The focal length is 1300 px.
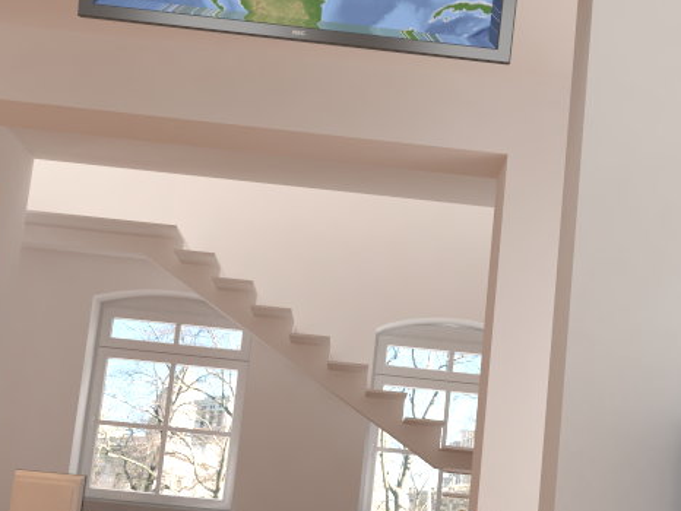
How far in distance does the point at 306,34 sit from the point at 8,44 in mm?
3129

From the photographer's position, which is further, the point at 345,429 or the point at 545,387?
the point at 345,429

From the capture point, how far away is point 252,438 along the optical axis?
10.4 meters

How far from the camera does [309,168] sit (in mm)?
8986

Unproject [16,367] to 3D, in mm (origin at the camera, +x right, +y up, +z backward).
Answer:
(-2565, -894, -10490)

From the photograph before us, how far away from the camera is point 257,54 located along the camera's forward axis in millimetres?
6842

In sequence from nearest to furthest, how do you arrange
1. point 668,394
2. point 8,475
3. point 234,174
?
point 668,394, point 234,174, point 8,475

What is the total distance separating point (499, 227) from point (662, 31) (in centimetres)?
260

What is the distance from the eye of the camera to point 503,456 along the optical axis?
6414mm

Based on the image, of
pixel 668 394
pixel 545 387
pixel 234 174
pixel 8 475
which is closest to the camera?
pixel 668 394

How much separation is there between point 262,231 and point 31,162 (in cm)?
203

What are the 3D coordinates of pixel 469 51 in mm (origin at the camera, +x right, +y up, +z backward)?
(418, 656, -4178)

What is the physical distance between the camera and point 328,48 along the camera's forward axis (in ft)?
21.9

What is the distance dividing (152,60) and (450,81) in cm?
155

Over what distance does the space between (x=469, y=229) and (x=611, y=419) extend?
6.73m

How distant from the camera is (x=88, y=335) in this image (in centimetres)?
1056

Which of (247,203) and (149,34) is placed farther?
(247,203)

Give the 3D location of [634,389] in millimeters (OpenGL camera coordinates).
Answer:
(930, -422, -4033)

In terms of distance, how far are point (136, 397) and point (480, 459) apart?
260 inches

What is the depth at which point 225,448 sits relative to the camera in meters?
12.4

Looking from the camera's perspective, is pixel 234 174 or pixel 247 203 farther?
pixel 247 203

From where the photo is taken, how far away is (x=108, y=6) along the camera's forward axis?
421 cm

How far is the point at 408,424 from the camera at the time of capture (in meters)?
9.66
